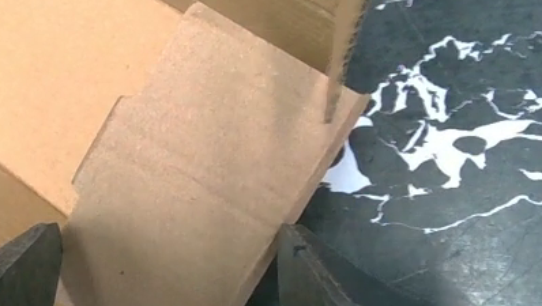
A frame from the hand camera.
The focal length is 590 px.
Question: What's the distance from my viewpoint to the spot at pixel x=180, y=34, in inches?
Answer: 5.8 inches

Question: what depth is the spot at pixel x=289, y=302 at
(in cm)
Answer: 13.2 centimeters

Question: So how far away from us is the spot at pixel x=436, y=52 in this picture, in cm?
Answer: 20.9 centimeters

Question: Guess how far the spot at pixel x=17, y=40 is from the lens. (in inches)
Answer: 9.0 inches

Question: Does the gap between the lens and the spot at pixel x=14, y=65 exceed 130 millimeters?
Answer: yes

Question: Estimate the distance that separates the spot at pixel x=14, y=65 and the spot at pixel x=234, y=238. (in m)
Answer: 0.137 meters

